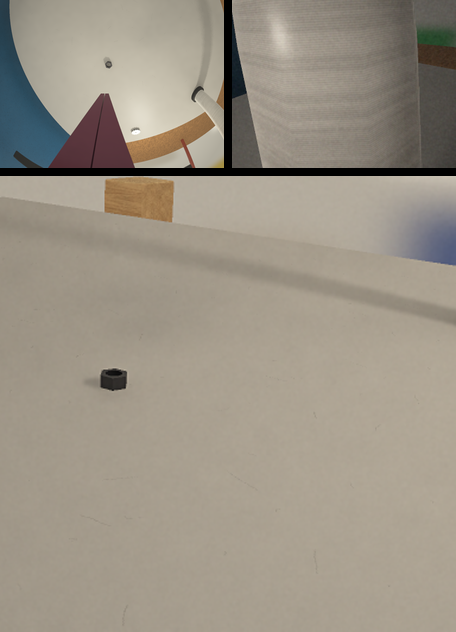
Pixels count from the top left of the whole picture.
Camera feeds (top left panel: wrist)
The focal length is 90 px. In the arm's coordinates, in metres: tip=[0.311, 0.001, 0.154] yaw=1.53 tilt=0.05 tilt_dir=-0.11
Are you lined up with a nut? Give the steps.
Nut: pixel (108, 66)
Where the gripper would land: (109, 63)
Offset right in the image ≈ -0.006 m
Offset up in the image ≈ -0.012 m
Image right, in the arm's axes = (cos(yaw), sin(yaw)) = (cos(1.53), sin(1.53)) = (0.041, 0.999)
Image up, in the arm's axes = (-sin(yaw), cos(yaw)) = (-0.999, 0.041)
Move = offset right × image right + offset up × image up = -0.006 × (0.041, 0.999) + (-0.012) × (-0.999, 0.041) = (0.012, -0.006) m
Goal = tip + move = (0.311, 0.001) + (0.012, -0.006) = (0.323, -0.005) m
Distance to move = √(0.012² + (-0.006)²) = 0.013 m
Lined up (within 0.02 m)? 0.013 < 0.02, so yes
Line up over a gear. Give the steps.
Gear: pixel (135, 131)
Where the gripper would land: (109, 63)
Offset right in the image ≈ 0.131 m
Offset up in the image ≈ -0.348 m
Image right, in the arm's axes = (cos(yaw), sin(yaw)) = (cos(1.53), sin(1.53)) = (0.041, 0.999)
Image up, in the arm's axes = (-sin(yaw), cos(yaw)) = (-0.999, 0.041)
Move = offset right × image right + offset up × image up = 0.131 × (0.041, 0.999) + (-0.348) × (-0.999, 0.041) = (0.353, 0.117) m
Goal = tip + move = (0.311, 0.001) + (0.353, 0.117) = (0.664, 0.118) m
Distance to move = √(0.353² + 0.117²) = 0.372 m
Lined up already (within 0.02 m)? 0.372 ≥ 0.02, so no
